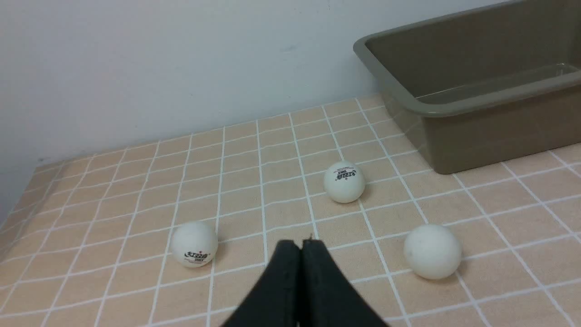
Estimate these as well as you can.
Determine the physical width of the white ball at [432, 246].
Approximately 4.2 cm.
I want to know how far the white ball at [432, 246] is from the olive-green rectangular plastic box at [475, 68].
The distance is about 32.5 cm.
